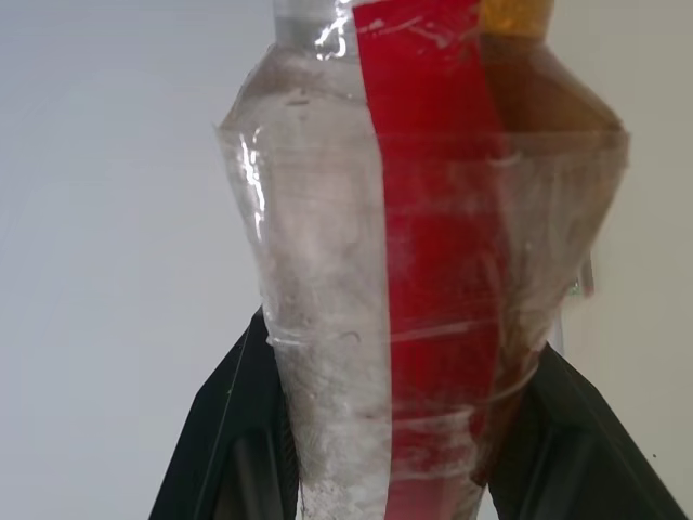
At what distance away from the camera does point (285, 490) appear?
0.222ft

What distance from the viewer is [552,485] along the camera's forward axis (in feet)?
0.212

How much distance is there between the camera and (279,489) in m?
0.066

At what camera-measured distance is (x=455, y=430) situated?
66mm

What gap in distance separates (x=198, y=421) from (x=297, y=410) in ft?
0.049

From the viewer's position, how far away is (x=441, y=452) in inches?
2.62

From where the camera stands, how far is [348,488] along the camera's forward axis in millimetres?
71

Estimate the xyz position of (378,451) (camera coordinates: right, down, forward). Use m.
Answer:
(0.005, 0.029, 0.067)

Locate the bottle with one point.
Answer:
(324, 271)

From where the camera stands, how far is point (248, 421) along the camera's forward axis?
61 mm

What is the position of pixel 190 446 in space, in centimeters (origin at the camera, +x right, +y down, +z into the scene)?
(-2.2, 2.5, 6.0)

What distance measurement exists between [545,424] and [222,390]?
49 millimetres

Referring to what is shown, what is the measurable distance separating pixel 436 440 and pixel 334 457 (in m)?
0.017

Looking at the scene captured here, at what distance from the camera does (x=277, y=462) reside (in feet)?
0.213
